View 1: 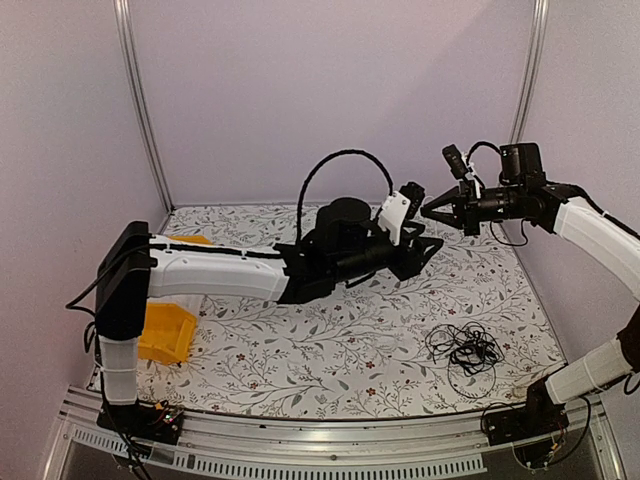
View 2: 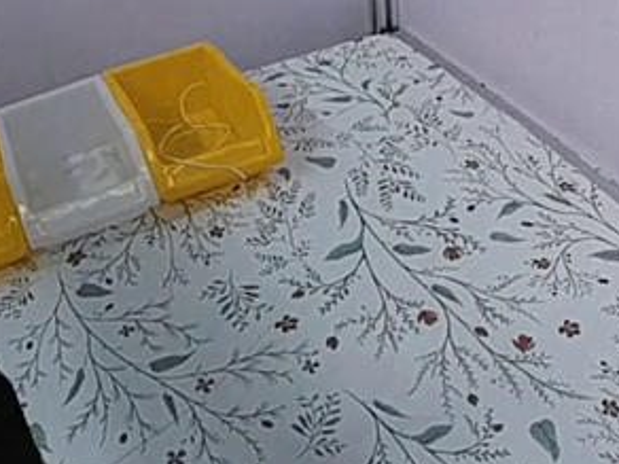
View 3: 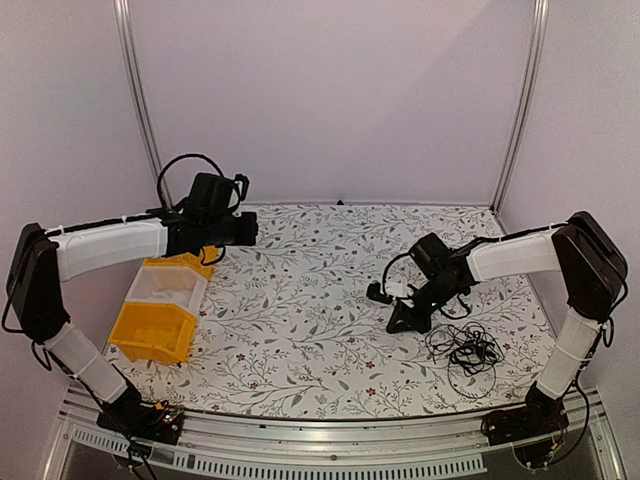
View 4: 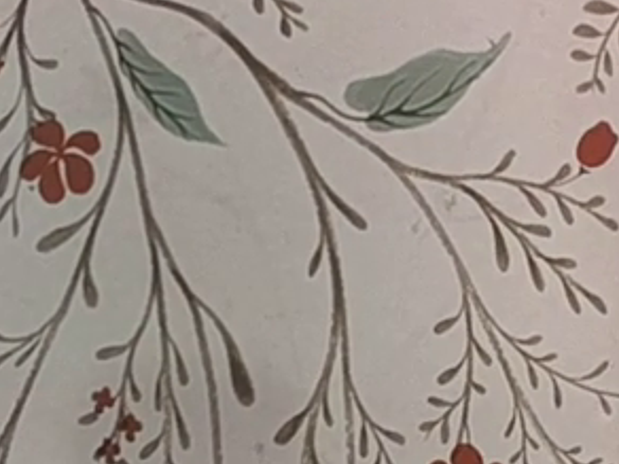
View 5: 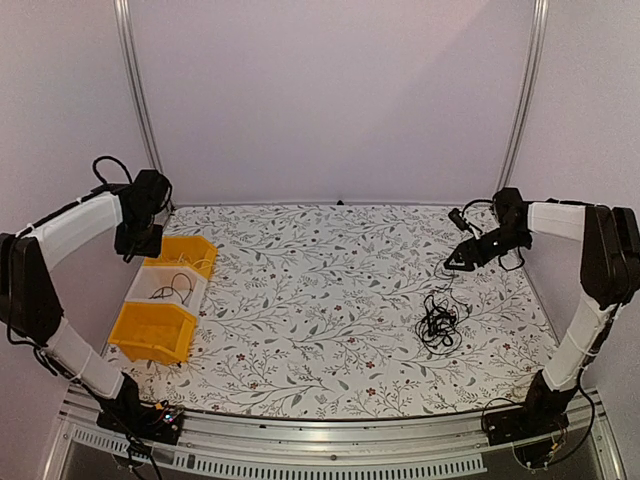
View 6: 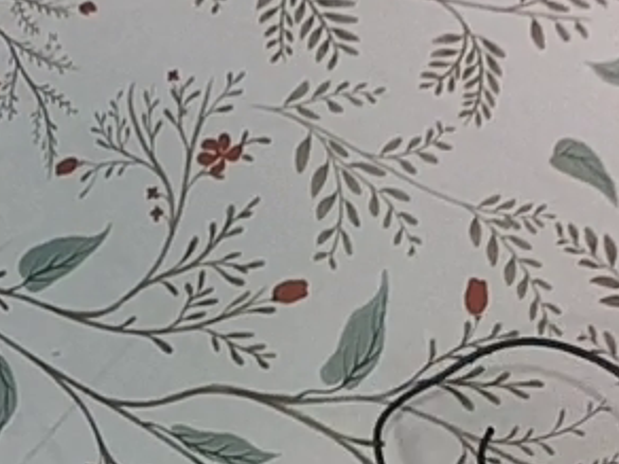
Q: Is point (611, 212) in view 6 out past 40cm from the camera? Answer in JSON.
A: {"estimate": false}
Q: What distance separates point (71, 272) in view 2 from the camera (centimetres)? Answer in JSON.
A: {"estimate_cm": 60.0}
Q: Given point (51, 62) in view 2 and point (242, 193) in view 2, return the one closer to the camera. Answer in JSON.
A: {"estimate": "point (242, 193) in view 2"}
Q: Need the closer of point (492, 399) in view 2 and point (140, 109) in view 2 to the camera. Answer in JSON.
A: {"estimate": "point (492, 399) in view 2"}
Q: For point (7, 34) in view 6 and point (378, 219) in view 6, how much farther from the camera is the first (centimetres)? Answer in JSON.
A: {"estimate_cm": 4.5}
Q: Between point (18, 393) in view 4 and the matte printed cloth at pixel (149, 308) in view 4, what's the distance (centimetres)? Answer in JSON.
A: {"estimate_cm": 2.7}
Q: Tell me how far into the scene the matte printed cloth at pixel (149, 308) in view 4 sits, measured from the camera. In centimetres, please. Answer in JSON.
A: {"estimate_cm": 11.5}
